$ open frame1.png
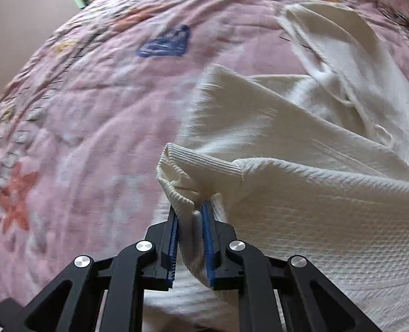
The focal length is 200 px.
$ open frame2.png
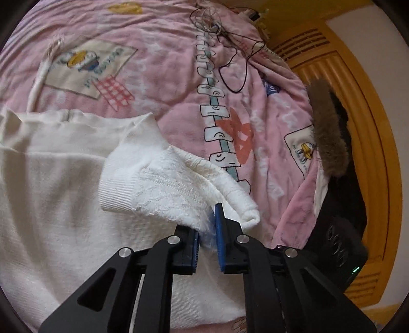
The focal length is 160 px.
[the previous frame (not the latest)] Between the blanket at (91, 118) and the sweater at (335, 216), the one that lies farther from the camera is the blanket.
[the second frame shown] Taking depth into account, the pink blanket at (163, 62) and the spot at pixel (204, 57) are 14.7 centimetres apart.
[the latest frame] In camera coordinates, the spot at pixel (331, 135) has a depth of 37.3 centimetres.
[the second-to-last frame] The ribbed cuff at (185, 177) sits 12.3 centimetres from the camera.
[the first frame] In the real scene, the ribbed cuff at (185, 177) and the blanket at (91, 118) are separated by 23.3 centimetres, point to point.
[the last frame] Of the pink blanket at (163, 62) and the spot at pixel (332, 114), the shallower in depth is the pink blanket at (163, 62).
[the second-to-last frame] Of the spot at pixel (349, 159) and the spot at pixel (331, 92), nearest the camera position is the spot at pixel (349, 159).
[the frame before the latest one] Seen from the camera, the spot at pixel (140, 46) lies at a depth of 33.3 centimetres.
